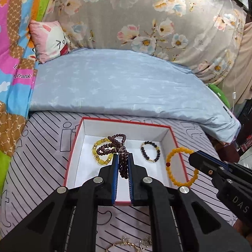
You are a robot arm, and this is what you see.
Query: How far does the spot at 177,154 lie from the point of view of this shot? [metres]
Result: 0.250 metres.
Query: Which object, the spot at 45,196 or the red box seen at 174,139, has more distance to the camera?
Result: The red box seen at 174,139.
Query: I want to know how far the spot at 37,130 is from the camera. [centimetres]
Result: 28.1 centimetres.
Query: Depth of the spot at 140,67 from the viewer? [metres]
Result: 0.723 metres.
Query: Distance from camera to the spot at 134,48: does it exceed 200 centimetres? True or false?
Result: False.
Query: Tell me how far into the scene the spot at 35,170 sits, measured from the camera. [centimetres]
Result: 20.3 centimetres.
